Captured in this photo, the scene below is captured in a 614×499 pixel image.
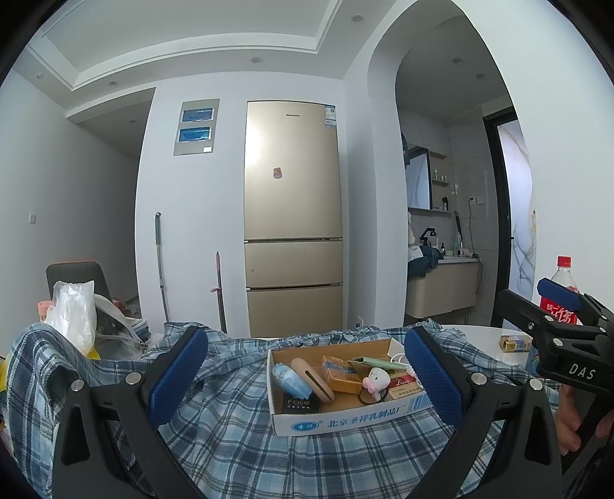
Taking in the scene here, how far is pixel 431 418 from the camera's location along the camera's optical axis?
0.755 ft

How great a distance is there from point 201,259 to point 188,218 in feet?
1.05

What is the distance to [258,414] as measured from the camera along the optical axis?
0.27 m

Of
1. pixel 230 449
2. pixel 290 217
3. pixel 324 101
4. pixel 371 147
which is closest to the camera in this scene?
pixel 230 449

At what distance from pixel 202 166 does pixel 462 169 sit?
7.818ft

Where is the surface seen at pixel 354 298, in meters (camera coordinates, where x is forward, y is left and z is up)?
(1.778, -0.360, -0.307)

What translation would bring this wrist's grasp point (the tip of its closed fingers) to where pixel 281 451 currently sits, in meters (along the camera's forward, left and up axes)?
(0.068, 0.029, -0.183)

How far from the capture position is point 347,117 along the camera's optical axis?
168.3cm

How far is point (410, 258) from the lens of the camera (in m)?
1.50

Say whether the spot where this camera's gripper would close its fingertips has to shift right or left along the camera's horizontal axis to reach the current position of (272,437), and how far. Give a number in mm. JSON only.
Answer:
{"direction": "left", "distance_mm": 42}

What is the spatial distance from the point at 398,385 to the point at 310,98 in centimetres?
207.8

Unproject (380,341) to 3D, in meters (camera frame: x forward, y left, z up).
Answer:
(0.426, -0.143, -0.161)

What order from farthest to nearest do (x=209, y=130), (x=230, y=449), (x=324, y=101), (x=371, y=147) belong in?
(x=324, y=101) → (x=209, y=130) → (x=371, y=147) → (x=230, y=449)

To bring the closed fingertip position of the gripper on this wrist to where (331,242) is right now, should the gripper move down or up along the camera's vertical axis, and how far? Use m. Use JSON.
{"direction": "up", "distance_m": 0.126}

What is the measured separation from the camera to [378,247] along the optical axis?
141.6 cm

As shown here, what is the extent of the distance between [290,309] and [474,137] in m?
2.28

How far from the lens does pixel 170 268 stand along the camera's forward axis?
1558 millimetres

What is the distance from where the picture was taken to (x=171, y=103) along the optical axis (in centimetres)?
142.3

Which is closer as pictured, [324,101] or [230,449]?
[230,449]

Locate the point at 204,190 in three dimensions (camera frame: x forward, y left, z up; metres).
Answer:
(1.568, 0.756, 0.505)

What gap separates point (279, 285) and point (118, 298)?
283.8cm

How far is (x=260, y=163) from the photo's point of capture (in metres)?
1.16

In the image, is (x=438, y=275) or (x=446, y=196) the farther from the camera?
(x=446, y=196)

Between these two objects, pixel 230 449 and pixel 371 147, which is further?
pixel 371 147

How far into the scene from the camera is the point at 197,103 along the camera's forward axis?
1476 millimetres

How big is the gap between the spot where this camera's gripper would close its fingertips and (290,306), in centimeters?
114.2

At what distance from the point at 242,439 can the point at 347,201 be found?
1787mm
